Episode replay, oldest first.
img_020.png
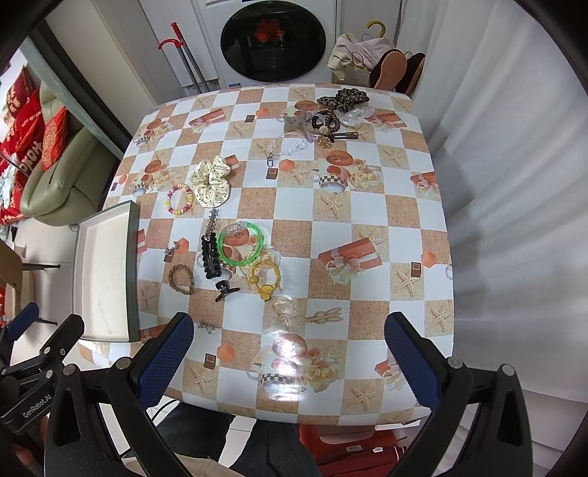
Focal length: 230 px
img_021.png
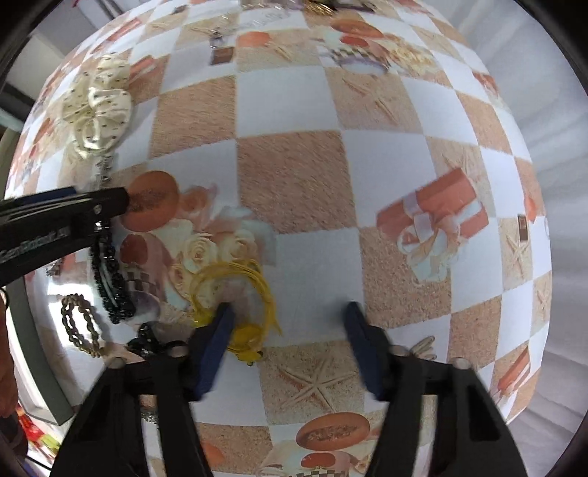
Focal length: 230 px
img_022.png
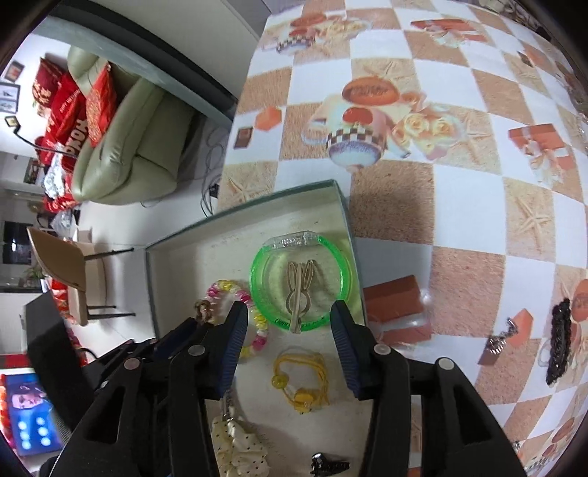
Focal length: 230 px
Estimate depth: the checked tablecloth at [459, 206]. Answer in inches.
Somewhere near 5.2 inches.
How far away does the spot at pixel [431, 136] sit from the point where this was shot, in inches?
The depth is 5.6 inches.
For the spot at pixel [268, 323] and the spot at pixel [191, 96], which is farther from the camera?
The spot at pixel [191, 96] is more distant.
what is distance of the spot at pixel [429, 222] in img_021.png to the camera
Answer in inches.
The spot at pixel [429, 222] in img_021.png sits about 5.0 inches away.
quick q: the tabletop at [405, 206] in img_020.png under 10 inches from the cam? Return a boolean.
false
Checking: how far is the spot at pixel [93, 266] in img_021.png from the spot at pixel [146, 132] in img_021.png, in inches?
~4.2 inches
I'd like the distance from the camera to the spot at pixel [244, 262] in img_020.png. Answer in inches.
Close to 14.3 inches.
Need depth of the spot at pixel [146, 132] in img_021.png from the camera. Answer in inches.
5.2 inches, roughly.
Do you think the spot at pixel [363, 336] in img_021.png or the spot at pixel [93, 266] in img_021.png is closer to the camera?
The spot at pixel [363, 336] in img_021.png, I think.
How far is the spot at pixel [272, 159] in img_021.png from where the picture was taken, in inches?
Roughly 5.1 inches.
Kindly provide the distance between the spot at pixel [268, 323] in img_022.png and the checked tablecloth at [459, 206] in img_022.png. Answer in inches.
The distance is about 7.2 inches.
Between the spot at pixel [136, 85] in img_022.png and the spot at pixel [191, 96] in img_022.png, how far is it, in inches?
I get 9.7 inches.
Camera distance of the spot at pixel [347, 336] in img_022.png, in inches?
Its depth is about 3.5 inches.
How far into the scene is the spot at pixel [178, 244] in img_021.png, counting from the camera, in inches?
5.0 inches or so.
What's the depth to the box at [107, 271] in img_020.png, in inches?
The depth is 15.3 inches.
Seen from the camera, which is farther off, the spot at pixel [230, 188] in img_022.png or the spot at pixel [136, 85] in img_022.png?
The more distant is the spot at pixel [136, 85] in img_022.png.
